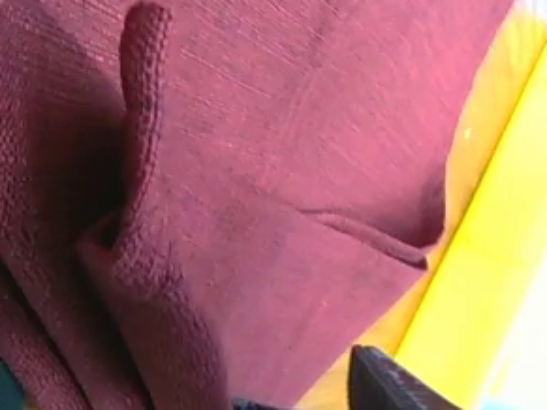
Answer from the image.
1. Estimate the camera's range to point x=277, y=29.
Options: 18.2 cm | 8.3 cm
18.2 cm
2. Point x=531, y=239 is how far from the napkin at x=230, y=8?
Options: 108.7 cm | 54.0 cm | 76.7 cm | 38.1 cm
38.1 cm
3. Let me check the distance from point x=209, y=384 to point x=267, y=392.
Options: 15.0 cm | 7.8 cm
15.0 cm
4. Tell me if the napkin at x=230, y=8 is farther away than point x=281, y=405.
Options: Yes | No
No
5. Let me know the depth of point x=267, y=392.
Options: 28.6 cm | 6.6 cm | 3.2 cm | 13.7 cm
28.6 cm
6. Depth of point x=273, y=102 from the viewer?
Options: 10.3 cm | 19.4 cm
19.4 cm
7. How far away does point x=185, y=371 sit from the point where this was shot?
Options: 4.1 cm | 7.5 cm | 13.6 cm
13.6 cm
